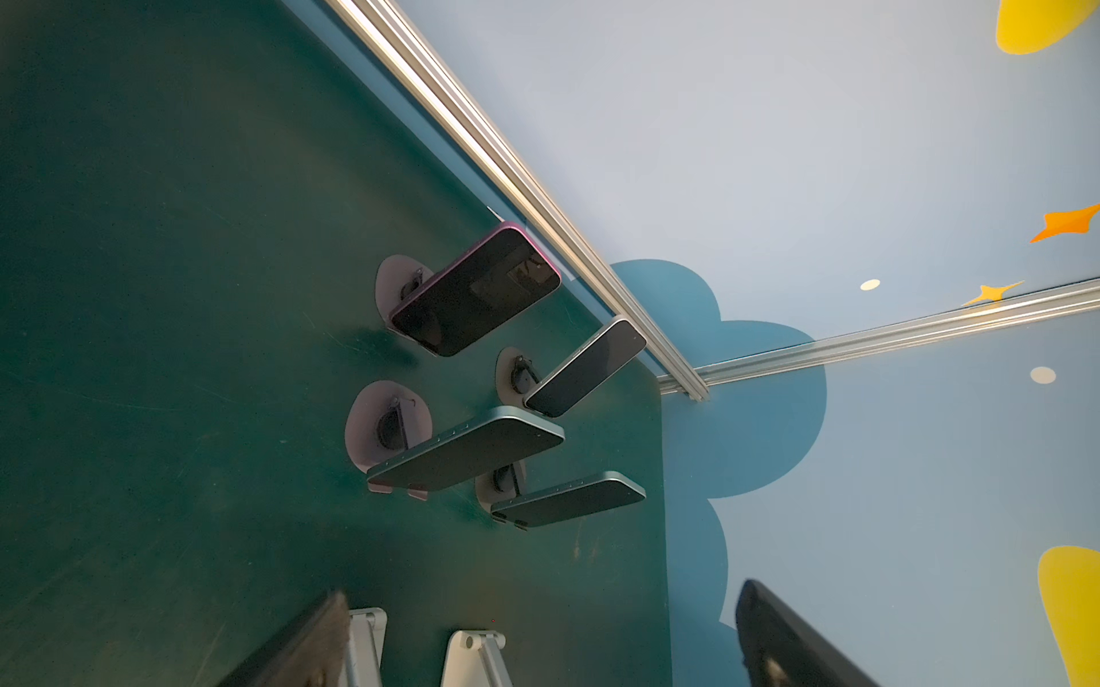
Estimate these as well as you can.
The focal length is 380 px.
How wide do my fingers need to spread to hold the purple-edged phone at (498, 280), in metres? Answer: Roughly 0.067 m
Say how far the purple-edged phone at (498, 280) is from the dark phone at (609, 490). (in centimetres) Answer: Roughly 19.3 cm
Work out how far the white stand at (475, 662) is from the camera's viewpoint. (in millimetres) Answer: Roughly 352 mm
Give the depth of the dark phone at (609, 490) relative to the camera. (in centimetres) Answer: Roughly 34.0 cm
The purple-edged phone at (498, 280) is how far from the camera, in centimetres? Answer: Roughly 30.9 cm
